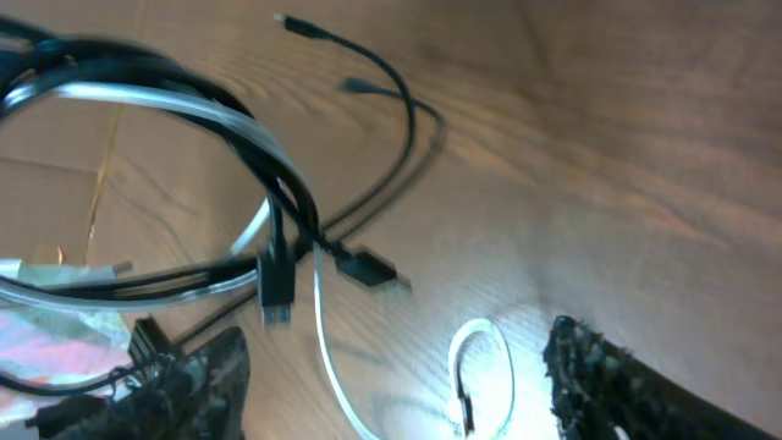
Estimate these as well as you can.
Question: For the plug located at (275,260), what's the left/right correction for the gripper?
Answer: left: 4.9 centimeters

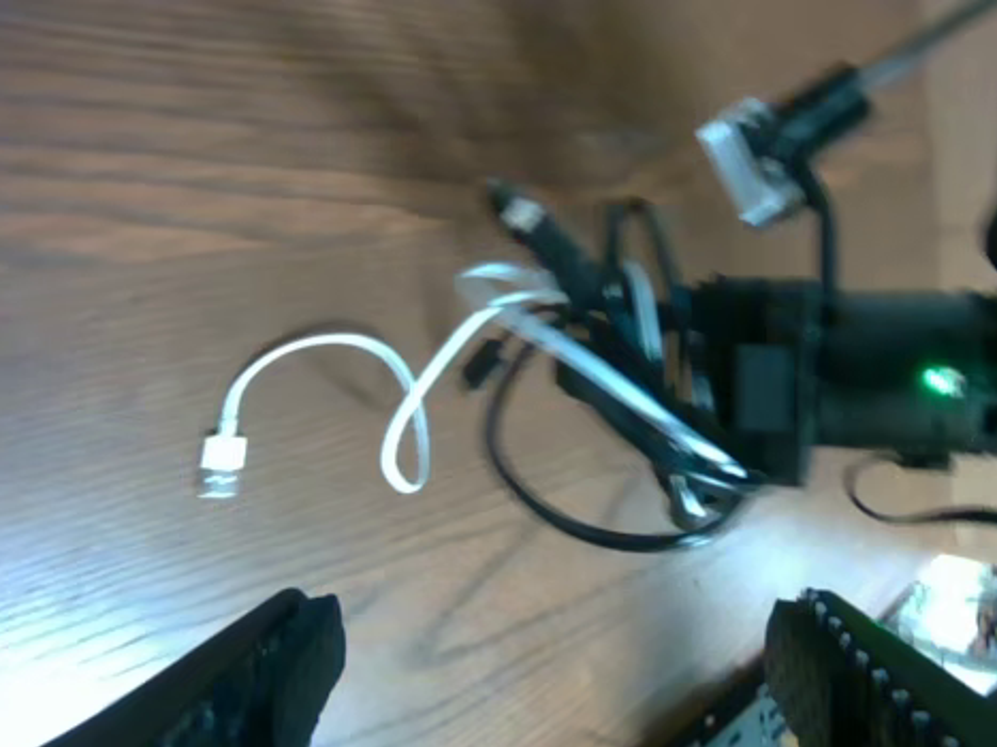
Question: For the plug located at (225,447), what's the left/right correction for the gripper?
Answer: left: 14.9 centimeters

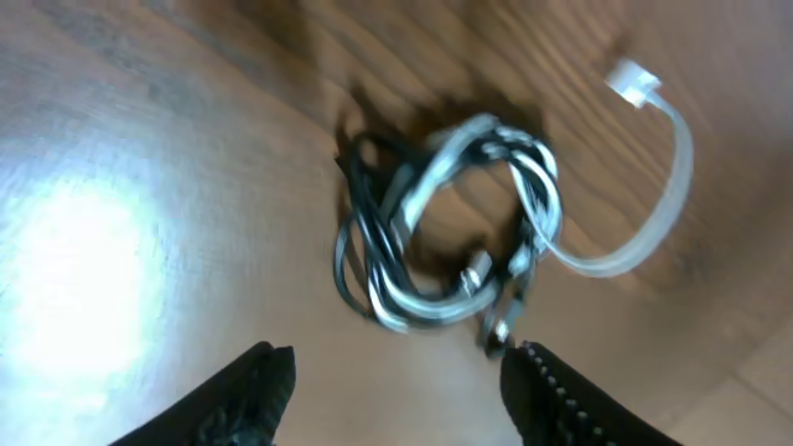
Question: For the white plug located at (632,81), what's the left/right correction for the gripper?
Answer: right: 12.0 centimeters

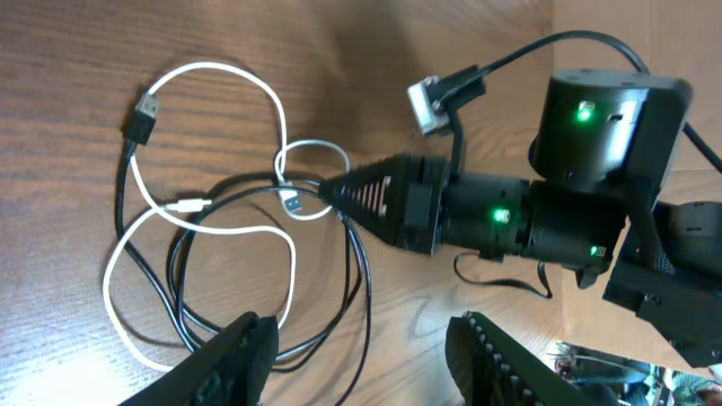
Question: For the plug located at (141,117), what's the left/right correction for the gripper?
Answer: left: 15.0 centimeters

